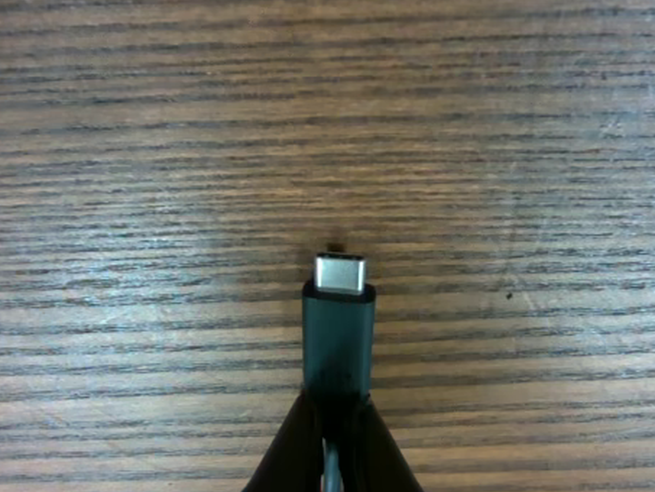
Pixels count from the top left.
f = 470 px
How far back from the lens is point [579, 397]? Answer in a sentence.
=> Point [579, 397] lies at roughly 3.7 in from the camera.
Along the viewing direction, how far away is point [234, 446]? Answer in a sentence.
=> The camera depth at point [234, 446] is 4.0 in.
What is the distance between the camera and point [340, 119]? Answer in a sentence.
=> The photo places point [340, 119] at a depth of 2.8 in.
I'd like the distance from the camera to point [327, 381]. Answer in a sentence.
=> From the lens, point [327, 381] is about 3.3 in away.
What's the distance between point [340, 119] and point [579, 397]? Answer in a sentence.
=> A string stretched from point [340, 119] to point [579, 397] would measure 2.9 in.
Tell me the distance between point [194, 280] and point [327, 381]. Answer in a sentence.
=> As the crow flies, point [194, 280] to point [327, 381] is 1.2 in.
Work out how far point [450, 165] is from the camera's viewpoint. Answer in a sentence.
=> The photo places point [450, 165] at a depth of 2.9 in.
